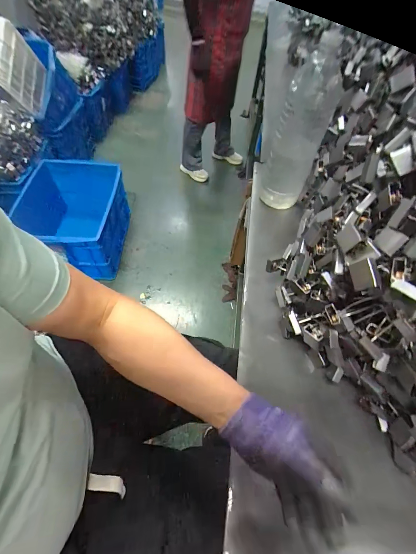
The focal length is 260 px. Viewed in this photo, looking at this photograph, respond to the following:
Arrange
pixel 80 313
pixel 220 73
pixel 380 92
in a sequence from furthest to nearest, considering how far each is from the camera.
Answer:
pixel 220 73
pixel 380 92
pixel 80 313

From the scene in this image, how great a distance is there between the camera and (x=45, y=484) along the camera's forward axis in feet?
0.80

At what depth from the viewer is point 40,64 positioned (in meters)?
1.36

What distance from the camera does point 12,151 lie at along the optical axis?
3.926 feet

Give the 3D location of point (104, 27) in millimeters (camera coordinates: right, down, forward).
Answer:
(-740, -1782, 1855)

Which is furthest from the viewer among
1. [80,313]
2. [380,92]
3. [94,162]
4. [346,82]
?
[94,162]

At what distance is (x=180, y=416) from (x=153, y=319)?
0.28 metres

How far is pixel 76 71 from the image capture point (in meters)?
1.67

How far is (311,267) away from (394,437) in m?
0.26

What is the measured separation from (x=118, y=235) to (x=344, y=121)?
1.22 metres

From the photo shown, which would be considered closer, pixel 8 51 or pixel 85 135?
pixel 8 51

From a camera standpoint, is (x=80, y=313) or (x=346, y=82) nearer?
(x=80, y=313)

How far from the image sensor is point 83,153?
1.56 metres

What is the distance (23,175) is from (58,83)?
59.8cm

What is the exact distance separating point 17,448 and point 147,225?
148.3 centimetres

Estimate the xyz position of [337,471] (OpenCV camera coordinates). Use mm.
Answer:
(127, 191, 255)

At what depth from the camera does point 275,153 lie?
1.918 ft

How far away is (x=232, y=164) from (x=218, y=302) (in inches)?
45.84

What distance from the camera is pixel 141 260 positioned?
4.934 feet

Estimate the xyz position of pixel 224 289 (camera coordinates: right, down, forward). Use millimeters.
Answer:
(90, 66, 1394)

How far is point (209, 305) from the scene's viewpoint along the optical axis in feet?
4.54

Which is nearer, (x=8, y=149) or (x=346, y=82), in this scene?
(x=346, y=82)

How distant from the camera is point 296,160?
1.878ft
